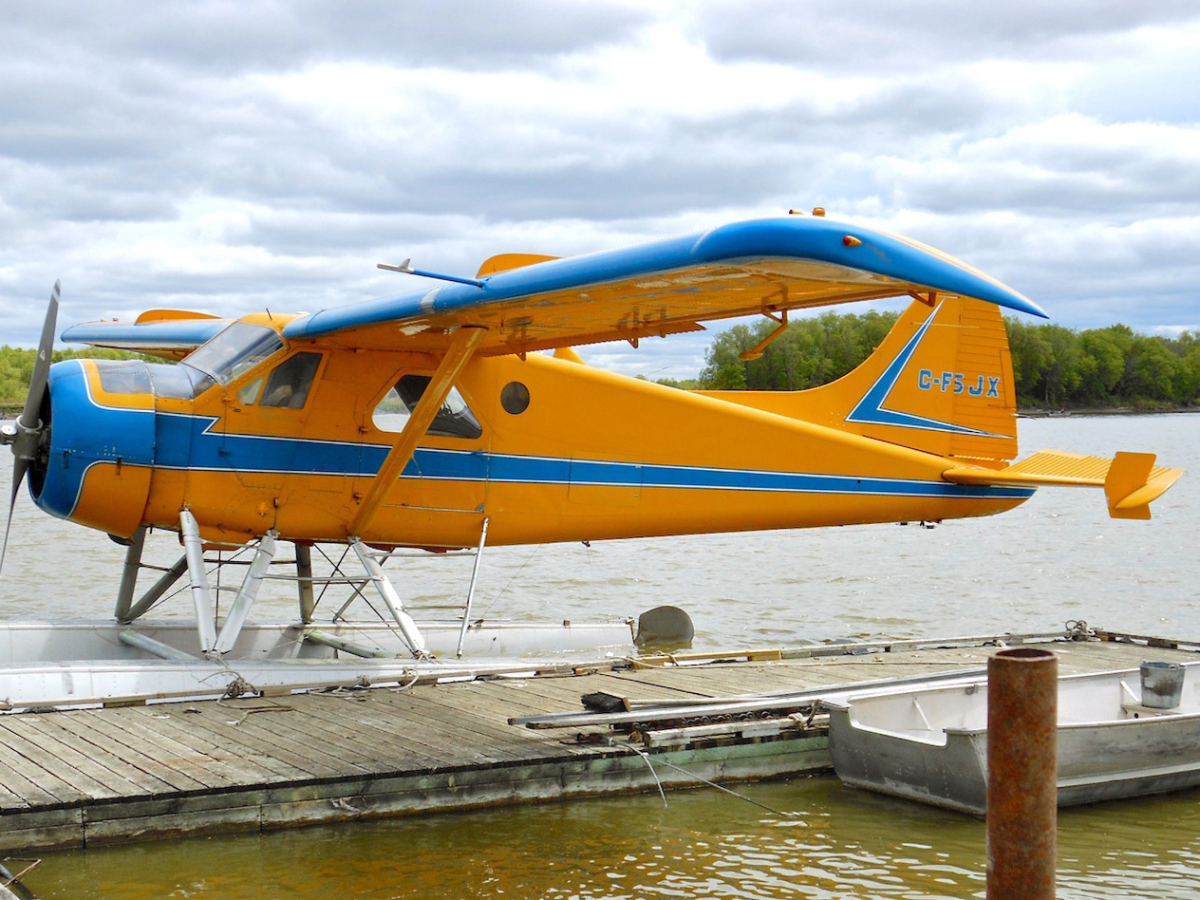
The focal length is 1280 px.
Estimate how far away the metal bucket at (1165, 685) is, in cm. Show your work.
Endpoints: (1162, 661), (1162, 709)
Actual size ≈ 31.8 cm
Apparent size = 709 - 661 = 48 px
Distance from the camera = focal length · actual size / apparent size = 1280 · 31.8 / 48 = 848.0 cm
